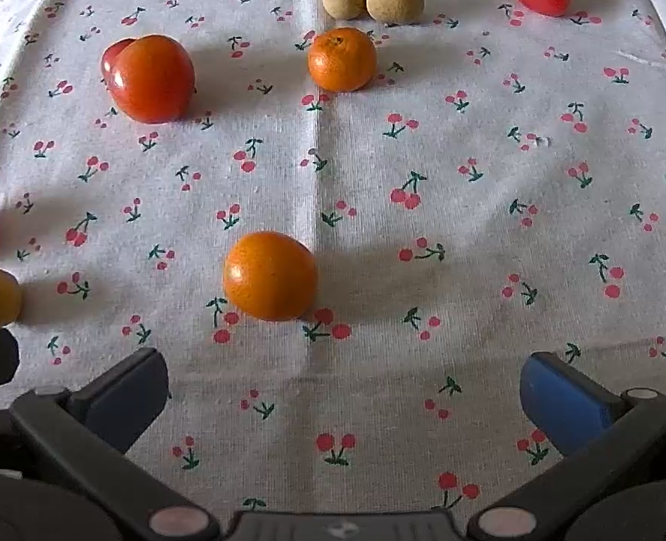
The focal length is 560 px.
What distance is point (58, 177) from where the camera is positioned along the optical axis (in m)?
0.256

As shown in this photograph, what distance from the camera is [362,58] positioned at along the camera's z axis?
9.35 inches

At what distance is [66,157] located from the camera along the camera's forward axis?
0.858ft

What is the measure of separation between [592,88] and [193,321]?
20.8 centimetres

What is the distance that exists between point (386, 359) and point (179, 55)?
165mm

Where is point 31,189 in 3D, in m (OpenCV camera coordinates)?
(-0.156, -0.039, 0.256)

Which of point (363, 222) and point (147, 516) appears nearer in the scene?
point (147, 516)

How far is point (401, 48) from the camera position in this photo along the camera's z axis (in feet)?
0.861

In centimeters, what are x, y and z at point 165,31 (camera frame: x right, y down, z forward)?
(-9.9, -13.9, 29.8)

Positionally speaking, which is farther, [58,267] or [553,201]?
[58,267]

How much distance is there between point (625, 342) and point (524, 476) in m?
0.061

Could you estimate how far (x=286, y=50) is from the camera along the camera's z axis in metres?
0.274

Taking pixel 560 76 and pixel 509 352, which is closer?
pixel 509 352

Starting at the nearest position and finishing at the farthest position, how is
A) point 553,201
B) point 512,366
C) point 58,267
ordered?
point 512,366 → point 553,201 → point 58,267

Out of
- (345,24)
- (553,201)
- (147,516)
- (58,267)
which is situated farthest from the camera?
(345,24)

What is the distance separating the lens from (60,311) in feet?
0.729

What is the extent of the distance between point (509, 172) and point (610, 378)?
3.70 inches

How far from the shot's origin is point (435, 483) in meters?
0.173

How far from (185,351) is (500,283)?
0.395 ft

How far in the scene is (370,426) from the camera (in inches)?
7.26

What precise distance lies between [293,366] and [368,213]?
68 millimetres

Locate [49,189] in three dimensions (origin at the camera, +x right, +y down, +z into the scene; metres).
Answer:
(-0.143, -0.038, 0.254)

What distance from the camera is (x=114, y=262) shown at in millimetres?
230
